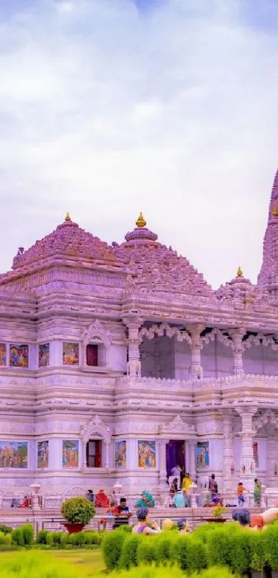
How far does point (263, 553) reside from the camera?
19.4 m

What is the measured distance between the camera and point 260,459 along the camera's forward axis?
172ft

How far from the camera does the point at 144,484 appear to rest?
1902 inches

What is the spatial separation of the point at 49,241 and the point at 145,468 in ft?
39.0

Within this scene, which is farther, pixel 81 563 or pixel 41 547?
pixel 41 547

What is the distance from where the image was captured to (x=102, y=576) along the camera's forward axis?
17.5m

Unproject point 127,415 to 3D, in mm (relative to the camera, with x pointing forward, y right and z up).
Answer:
(48938, -543, -5865)

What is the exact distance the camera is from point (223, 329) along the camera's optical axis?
5447 centimetres

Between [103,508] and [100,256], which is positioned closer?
[103,508]

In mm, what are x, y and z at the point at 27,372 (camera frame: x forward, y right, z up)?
(49562, -5244, -3901)

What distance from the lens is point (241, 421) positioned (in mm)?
49125

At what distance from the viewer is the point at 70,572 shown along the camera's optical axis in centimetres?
1723

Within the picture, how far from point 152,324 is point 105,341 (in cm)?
317

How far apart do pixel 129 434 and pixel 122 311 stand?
604cm

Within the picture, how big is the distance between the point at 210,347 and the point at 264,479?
7.52 metres

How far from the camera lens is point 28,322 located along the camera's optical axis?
4997 centimetres

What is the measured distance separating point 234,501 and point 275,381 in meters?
6.67

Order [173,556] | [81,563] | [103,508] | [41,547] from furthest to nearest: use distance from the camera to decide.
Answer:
[103,508], [41,547], [81,563], [173,556]

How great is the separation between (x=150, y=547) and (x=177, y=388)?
3097 cm

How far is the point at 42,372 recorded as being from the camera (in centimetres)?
4922

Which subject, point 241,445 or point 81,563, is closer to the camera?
point 81,563

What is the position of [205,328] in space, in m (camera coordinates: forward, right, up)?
(53.94, 3.38, -2.03)

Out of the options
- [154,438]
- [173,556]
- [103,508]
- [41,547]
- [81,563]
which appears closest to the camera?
[173,556]
